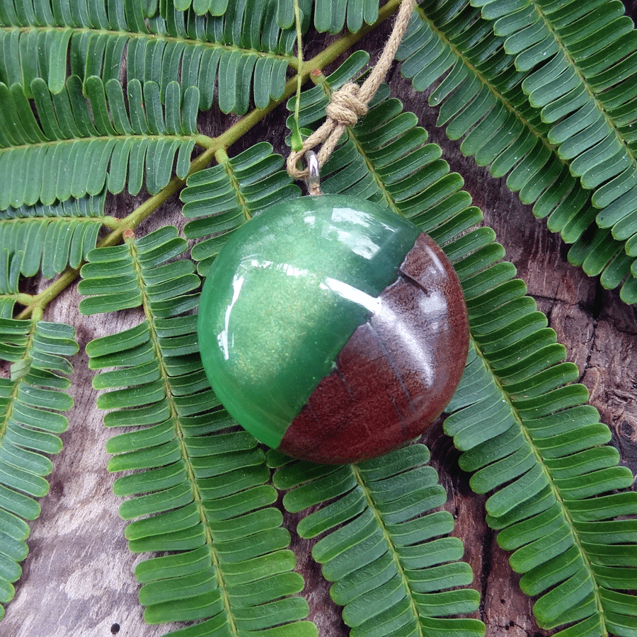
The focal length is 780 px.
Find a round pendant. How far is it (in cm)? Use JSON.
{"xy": [332, 328], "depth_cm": 9.3}
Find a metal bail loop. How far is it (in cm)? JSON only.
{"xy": [313, 173], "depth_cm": 10.6}
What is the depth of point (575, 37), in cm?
10.7
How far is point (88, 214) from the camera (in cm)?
12.0
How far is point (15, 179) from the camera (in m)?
0.118
